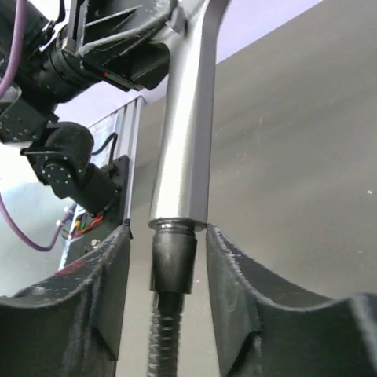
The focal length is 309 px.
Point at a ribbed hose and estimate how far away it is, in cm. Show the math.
Pixel: (163, 337)
Opposite edges: (150, 333), (179, 336)
Size in pixels = √((179 − 150)² + (336 − 333)²) = 29 px
Physical size ≈ 1.2 cm
Depth = focal length × physical size ÷ size in pixels = 309 × 1.2 ÷ 29 = 12.8 cm
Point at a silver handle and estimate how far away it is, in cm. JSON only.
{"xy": [185, 140], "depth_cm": 16.1}
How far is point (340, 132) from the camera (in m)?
0.336
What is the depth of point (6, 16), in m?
0.284
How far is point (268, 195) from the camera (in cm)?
33.9
